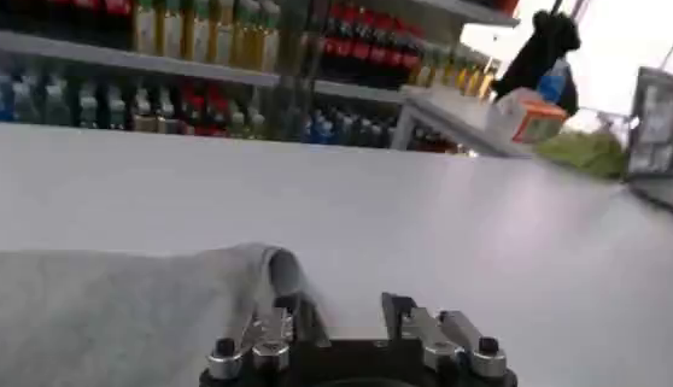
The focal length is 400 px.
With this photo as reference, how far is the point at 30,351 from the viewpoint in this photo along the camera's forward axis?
8.14 inches

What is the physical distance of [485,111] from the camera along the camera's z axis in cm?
129.7

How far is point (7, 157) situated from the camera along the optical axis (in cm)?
36.8

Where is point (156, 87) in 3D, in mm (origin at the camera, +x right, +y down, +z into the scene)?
(-615, -361, 1340)

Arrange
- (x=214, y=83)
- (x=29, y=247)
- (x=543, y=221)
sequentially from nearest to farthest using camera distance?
(x=29, y=247) < (x=543, y=221) < (x=214, y=83)

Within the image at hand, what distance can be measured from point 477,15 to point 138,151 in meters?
1.491

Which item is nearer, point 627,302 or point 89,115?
point 627,302

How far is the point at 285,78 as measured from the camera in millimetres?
1282

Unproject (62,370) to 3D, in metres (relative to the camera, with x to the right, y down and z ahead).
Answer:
(-0.148, 0.095, 0.204)

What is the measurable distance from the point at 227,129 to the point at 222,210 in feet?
3.238

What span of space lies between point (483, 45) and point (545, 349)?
1788 millimetres

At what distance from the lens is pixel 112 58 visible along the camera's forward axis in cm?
105.9

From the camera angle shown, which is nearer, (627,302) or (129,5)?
(627,302)

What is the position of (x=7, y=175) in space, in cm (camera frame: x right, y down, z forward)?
(-29.5, -1.6, 34.4)

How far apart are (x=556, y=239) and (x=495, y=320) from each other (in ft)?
0.837

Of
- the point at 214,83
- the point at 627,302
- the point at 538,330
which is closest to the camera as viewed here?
the point at 538,330

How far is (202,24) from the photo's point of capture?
3.764ft

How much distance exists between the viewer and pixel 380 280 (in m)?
0.352

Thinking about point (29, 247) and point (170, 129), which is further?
point (170, 129)

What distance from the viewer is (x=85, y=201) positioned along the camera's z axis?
34.0cm

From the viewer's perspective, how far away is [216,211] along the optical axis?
38.2 cm

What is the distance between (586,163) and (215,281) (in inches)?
36.90

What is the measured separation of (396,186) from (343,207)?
127 mm
